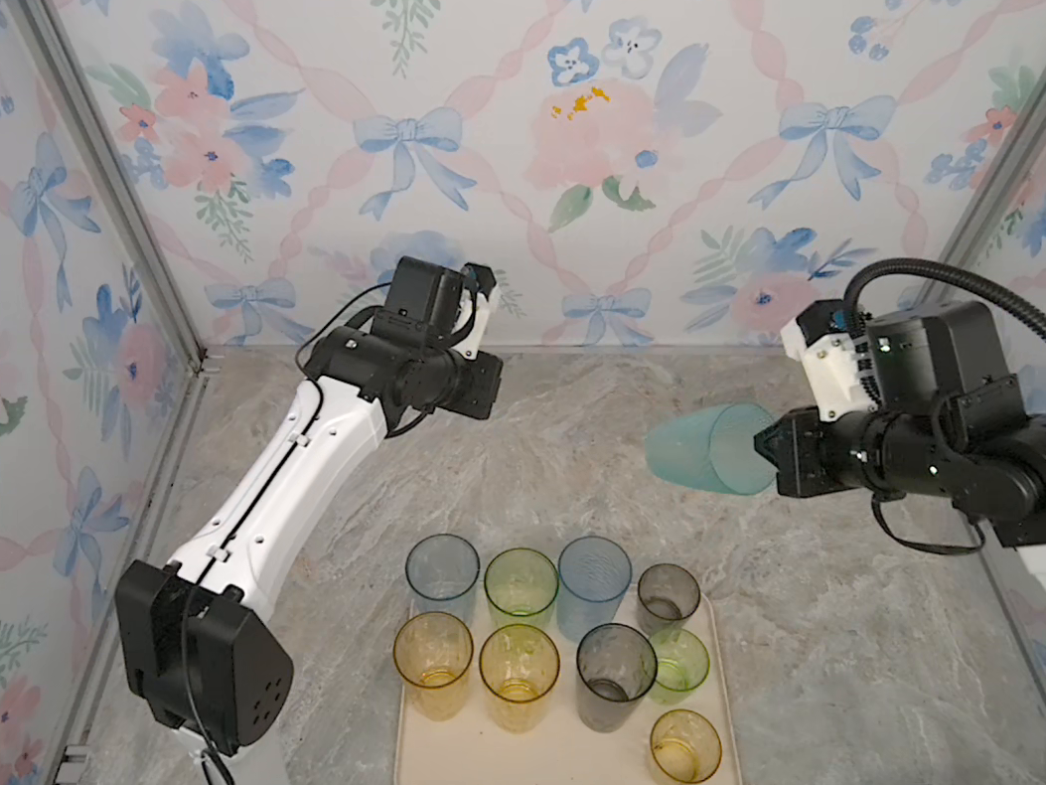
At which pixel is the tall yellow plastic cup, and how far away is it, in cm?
(509, 664), 82.3 cm
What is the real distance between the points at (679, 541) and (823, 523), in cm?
20.9
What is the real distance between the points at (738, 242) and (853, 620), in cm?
56.9
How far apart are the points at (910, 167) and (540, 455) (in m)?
0.658
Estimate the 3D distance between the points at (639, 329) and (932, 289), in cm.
45.7
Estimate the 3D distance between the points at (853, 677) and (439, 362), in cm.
63.9
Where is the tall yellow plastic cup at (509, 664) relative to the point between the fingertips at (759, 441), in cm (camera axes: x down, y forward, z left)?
24.9, 15.1, 22.6
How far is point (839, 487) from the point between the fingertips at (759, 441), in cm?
10.4
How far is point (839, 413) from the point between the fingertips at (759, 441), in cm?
10.6
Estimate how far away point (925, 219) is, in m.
1.098
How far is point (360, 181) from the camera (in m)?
1.050
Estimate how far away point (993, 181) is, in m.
1.022
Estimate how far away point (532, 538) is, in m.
1.019
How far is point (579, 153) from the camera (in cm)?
102.2
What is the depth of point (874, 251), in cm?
114.8
